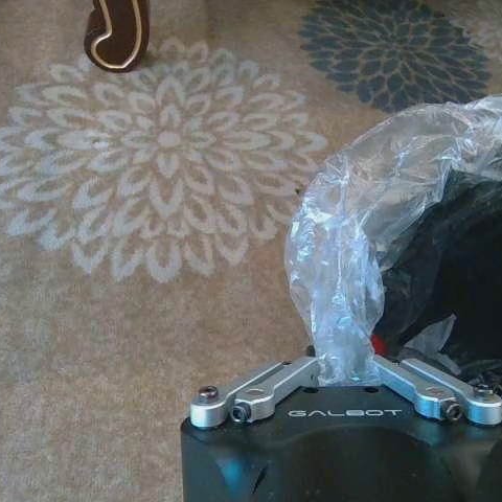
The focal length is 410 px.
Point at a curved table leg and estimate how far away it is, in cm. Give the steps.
Pixel: (118, 26)
Edges: (86, 36), (147, 36)
Apparent span = 147 − 86 = 61 px
Physical span ≈ 8.6 cm
Distance = focal length × physical span ÷ apparent span = 410 × 8.6 ÷ 61 = 57.8 cm
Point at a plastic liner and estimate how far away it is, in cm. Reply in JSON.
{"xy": [488, 149], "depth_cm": 17.6}
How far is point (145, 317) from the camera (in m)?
0.460
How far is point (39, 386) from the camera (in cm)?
40.8
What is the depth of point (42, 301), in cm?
44.8
